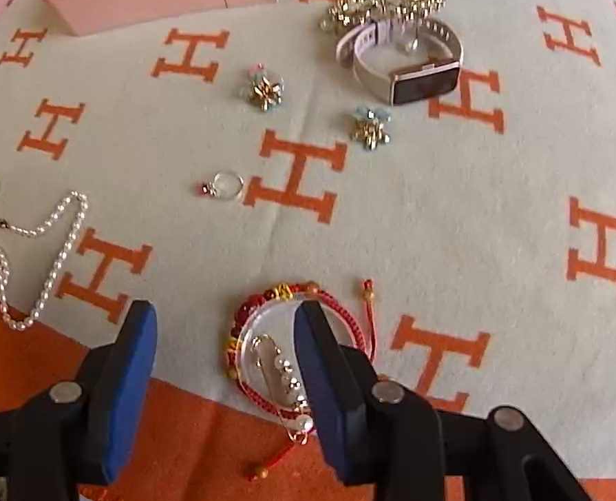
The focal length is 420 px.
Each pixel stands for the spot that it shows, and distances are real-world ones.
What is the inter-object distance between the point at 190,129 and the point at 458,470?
0.704 feet

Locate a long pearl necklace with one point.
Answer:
[36,258]

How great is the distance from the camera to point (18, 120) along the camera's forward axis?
0.801 ft

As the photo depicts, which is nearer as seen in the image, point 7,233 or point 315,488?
point 315,488

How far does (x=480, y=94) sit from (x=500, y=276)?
105 mm

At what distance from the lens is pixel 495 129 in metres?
0.212

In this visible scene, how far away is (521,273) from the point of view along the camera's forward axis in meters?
0.191

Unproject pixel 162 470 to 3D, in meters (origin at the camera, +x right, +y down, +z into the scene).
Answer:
(-0.064, 0.109, 0.176)

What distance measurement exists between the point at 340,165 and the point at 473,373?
12.2 centimetres

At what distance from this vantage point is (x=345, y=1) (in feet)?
0.787

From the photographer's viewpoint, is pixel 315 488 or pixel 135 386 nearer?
pixel 135 386

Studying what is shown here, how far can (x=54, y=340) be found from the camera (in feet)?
0.648

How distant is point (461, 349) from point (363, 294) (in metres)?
0.054

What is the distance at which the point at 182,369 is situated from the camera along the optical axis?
0.190m

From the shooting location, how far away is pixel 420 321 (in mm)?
190

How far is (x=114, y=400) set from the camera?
75mm

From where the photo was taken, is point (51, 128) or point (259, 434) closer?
point (259, 434)

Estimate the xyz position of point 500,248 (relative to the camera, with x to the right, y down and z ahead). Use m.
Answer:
(0.097, 0.001, 0.195)

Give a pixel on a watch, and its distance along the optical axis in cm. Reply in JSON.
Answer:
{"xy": [410, 74], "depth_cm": 19.9}

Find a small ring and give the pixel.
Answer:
[223, 185]

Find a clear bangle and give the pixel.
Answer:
(279, 347)
